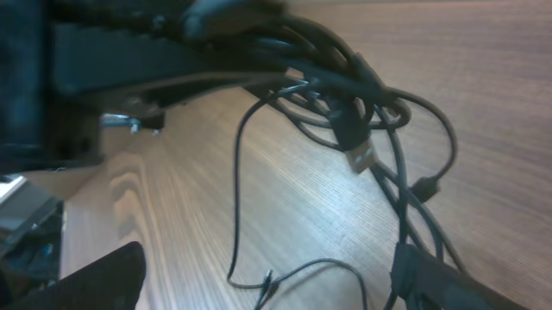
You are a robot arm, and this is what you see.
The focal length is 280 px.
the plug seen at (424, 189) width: 2.8cm
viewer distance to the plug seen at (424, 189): 27.6cm
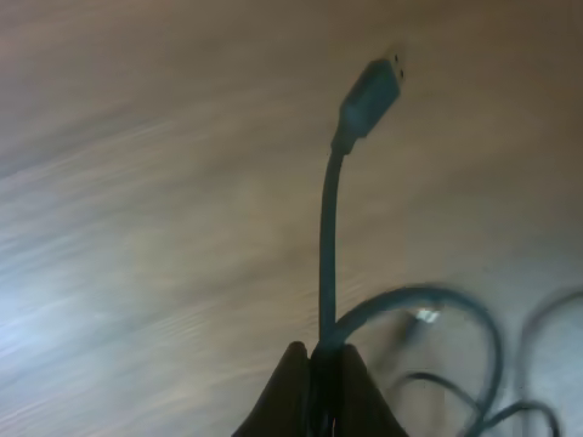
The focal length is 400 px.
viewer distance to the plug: 22.4cm
